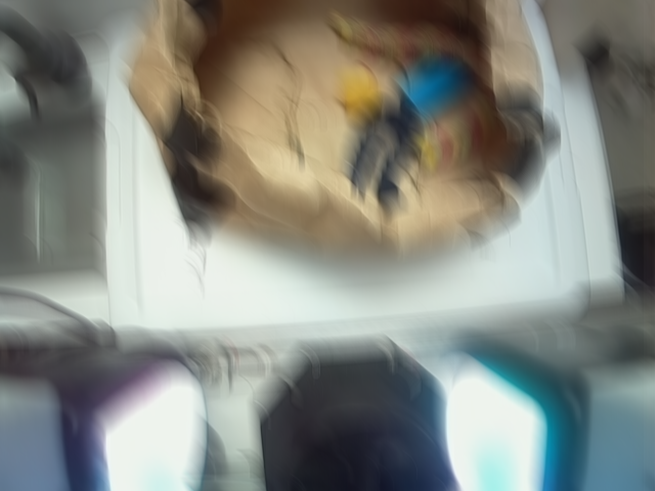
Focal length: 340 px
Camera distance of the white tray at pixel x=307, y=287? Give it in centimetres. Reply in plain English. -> Relative to the camera, the white tray at pixel x=307, y=287 sits at a depth of 27.4 centimetres.
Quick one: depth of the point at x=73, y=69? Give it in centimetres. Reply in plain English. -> Seen from the camera, the point at x=73, y=69 lies at a depth of 29.0 centimetres.
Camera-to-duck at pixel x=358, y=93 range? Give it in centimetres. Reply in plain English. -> The duck at pixel x=358, y=93 sits 27.1 centimetres from the camera.
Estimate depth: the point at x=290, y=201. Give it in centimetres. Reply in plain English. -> Along the camera's viewing axis, the point at x=290, y=201 is 17.5 centimetres out.
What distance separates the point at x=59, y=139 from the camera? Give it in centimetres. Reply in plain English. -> From the viewpoint of this photo, the point at x=59, y=139 is 30.5 centimetres away.
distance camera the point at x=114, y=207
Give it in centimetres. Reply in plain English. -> The point at x=114, y=207 appears at a camera distance of 28.6 centimetres.
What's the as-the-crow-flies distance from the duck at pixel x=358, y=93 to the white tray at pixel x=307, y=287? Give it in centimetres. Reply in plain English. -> The 3D distance between the duck at pixel x=358, y=93 and the white tray at pixel x=307, y=287 comes to 16.3 centimetres.
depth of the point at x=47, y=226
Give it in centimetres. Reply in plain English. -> From where the picture was taken, the point at x=47, y=226 is about 30.0 centimetres away.
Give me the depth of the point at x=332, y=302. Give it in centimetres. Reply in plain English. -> The z-distance from the camera to the point at x=332, y=302 is 27.2 centimetres.
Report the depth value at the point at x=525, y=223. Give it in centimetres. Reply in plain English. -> The range from the camera to the point at x=525, y=223 is 27.3 centimetres.
